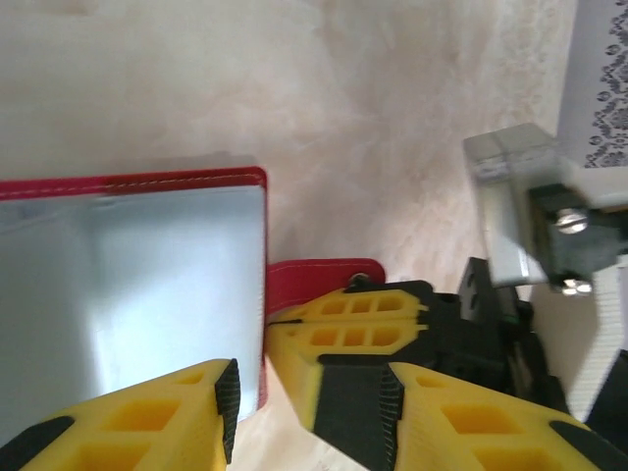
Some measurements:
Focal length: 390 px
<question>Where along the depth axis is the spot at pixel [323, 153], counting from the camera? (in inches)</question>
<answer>I'd estimate 6.8 inches.</answer>
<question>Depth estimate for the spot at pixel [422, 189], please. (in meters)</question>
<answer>The depth is 0.255 meters.</answer>
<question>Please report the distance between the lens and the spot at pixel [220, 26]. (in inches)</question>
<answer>It's roughly 4.9 inches from the lens.</answer>
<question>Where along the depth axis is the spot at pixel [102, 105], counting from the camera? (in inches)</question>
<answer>Maybe 4.0 inches.</answer>
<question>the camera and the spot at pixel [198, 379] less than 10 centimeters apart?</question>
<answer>Yes.</answer>
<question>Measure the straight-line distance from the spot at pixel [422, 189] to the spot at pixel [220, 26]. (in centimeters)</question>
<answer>Around 17.1 centimeters, point to point.</answer>
